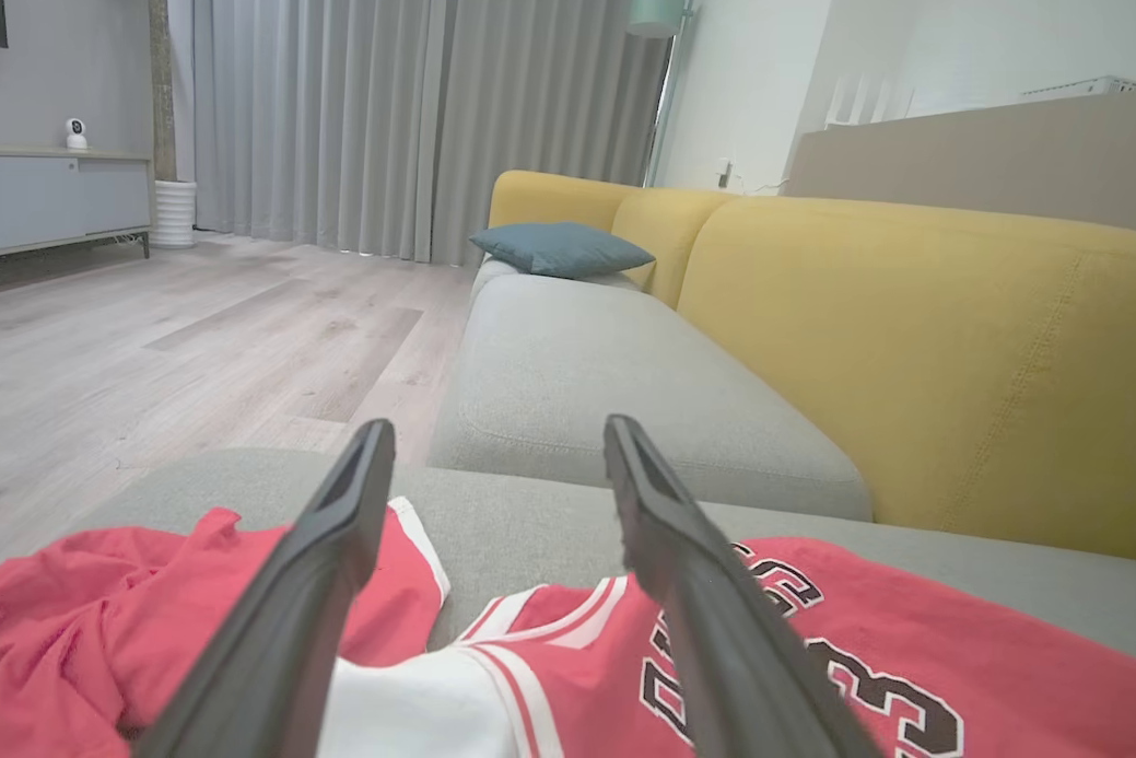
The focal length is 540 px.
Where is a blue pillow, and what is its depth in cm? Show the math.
Position in the image: (570, 251)
Opposite edges: (484, 250), (644, 250)
Size in pixels = 644 − 484 = 160 px
Actual size ≈ 54.3 cm
Distance from the camera = focal length × actual size / size in pixels = 540 × 54.3 / 160 = 183.3 cm
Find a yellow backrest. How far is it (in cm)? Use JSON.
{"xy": [973, 338], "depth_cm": 59.6}
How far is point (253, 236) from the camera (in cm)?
371.1
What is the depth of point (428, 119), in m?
3.415
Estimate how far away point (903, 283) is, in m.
0.719
